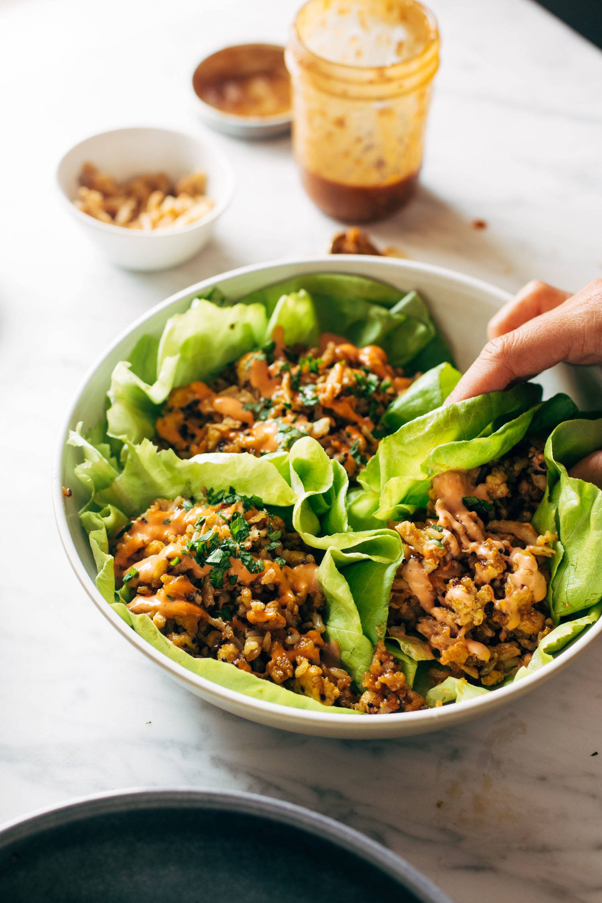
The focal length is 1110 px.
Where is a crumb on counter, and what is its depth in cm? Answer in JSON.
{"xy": [361, 245], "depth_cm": 54.8}
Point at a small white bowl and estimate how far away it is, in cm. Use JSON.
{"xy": [139, 161], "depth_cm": 58.3}
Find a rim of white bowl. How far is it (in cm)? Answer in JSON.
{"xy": [153, 232], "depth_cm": 54.1}
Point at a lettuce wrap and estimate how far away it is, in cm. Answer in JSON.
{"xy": [255, 328], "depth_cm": 49.4}
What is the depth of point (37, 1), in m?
0.72
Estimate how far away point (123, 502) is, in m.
0.45
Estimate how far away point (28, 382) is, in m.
0.53
